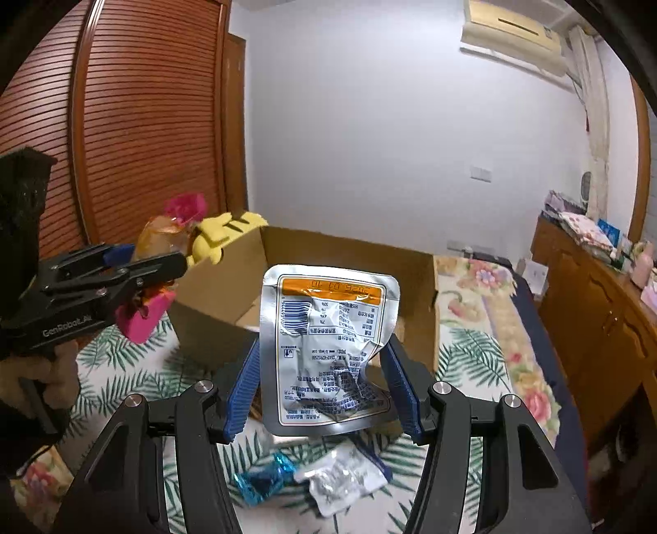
If the picture were flipped upside down, would the blue wrapper seen at <263, 481> be below the pink packet seen at <143, 311>?
1: no 2: yes
1
A lid slides in horizontally and hides the pink packet seen at <143, 311> only after hiding the blue wrapper seen at <263, 481>. From which side of the image does it enter: right or left?
1: right 2: left
1
A horizontal line sweeps up the photo from the bottom edge. Which of the pink packet seen at <143, 311> or the blue wrapper seen at <263, 481> does it touch first?
1: the blue wrapper 2: the pink packet
1
Would the blue wrapper seen at <263, 481> need a longer hook than the silver foil pouch seen at <328, 349> to pull it in to the camera?
1: yes 2: no
1
If the picture were rotated 270 degrees clockwise, would the pink packet seen at <143, 311> appear below or above the blue wrapper seen at <263, 481>?
1: above 2: below
2
